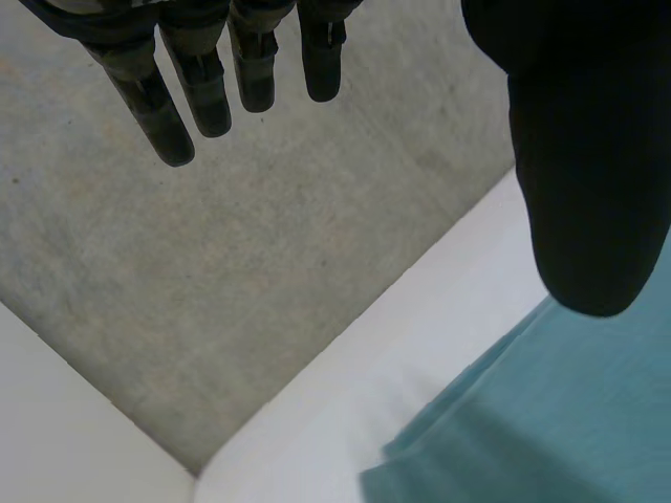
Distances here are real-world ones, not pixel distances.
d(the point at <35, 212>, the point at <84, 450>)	32.0 centimetres
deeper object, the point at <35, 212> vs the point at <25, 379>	the point at <35, 212>
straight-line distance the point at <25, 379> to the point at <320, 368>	35.7 centimetres
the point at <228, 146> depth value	59.9 centimetres
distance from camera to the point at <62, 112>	55.5 centimetres
